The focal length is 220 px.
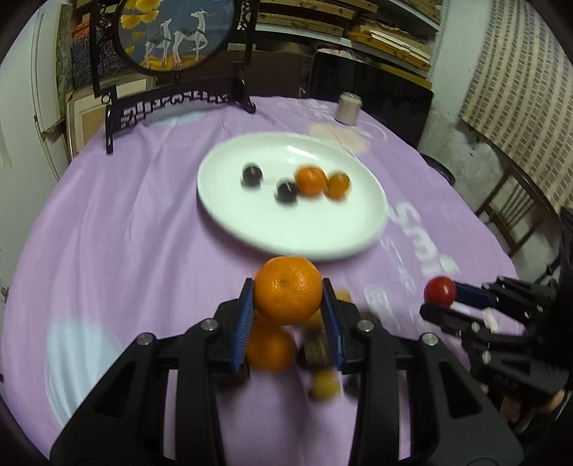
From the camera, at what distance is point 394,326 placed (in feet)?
0.640

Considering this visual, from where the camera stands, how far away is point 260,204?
0.908 feet

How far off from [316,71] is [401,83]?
61.6 cm

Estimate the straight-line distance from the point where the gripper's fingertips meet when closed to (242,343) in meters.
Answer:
0.054

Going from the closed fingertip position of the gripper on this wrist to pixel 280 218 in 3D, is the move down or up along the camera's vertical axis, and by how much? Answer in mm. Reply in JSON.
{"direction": "up", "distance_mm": 46}

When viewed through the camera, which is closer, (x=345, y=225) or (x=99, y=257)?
(x=99, y=257)

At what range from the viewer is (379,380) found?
50 mm

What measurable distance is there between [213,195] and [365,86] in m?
1.301

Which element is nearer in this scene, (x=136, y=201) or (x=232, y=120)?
(x=136, y=201)

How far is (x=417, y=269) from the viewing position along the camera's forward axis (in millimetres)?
251

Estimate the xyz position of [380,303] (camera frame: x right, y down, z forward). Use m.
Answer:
(0.101, 0.082, 0.213)

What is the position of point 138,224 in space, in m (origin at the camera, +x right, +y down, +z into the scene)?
(-0.181, -0.004, 0.226)

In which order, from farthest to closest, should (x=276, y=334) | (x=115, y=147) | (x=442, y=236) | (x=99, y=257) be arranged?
(x=115, y=147)
(x=442, y=236)
(x=99, y=257)
(x=276, y=334)

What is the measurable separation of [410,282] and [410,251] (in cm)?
5.4

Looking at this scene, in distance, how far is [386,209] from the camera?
26.7cm

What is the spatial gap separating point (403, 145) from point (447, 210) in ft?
0.874

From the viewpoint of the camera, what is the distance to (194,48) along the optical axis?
1.155 feet

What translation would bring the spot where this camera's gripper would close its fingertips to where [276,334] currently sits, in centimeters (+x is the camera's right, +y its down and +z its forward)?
(-0.7, 4.3, 1.6)

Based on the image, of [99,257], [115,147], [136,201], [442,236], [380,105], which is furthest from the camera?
[380,105]

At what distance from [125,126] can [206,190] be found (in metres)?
0.376

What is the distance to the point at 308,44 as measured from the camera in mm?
1001

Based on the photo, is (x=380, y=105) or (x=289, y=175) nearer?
(x=289, y=175)

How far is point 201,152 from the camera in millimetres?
354

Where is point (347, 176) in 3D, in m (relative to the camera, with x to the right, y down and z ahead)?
(0.085, -0.071, 0.295)

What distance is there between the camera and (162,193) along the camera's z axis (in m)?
0.269

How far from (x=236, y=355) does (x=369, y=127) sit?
680 mm

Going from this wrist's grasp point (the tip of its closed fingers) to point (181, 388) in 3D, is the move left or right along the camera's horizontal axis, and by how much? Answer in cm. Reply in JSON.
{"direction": "left", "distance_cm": 3.1}
